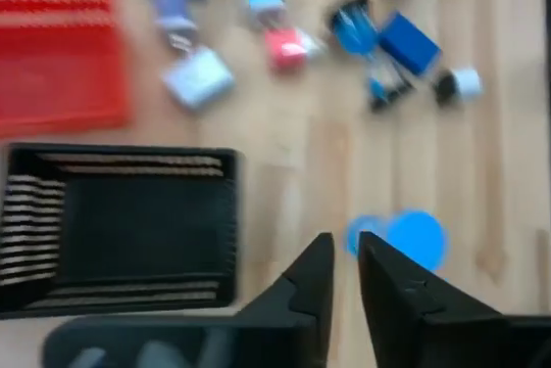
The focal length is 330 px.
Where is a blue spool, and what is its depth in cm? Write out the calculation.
Location: (414, 230)
Opposite edges: (394, 218), (444, 253)
Size in the image = sqrt((444 - 394)**2 + (253 - 218)**2) = 61 px
Physical size ~ 4.1 cm
Distance = focal length * physical size / size in the image = 330 * 4.1 / 61 = 22.2 cm
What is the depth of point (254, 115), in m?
0.304
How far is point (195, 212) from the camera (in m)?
0.280
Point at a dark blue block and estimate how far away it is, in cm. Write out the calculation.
Location: (406, 42)
Opposite edges: (385, 25), (430, 65)
Size in the image = sqrt((430 - 385)**2 + (65 - 25)**2) = 60 px
Physical size ~ 6.0 cm
Distance = focal length * physical size / size in the image = 330 * 6.0 / 60 = 33.0 cm
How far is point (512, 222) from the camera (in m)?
0.343
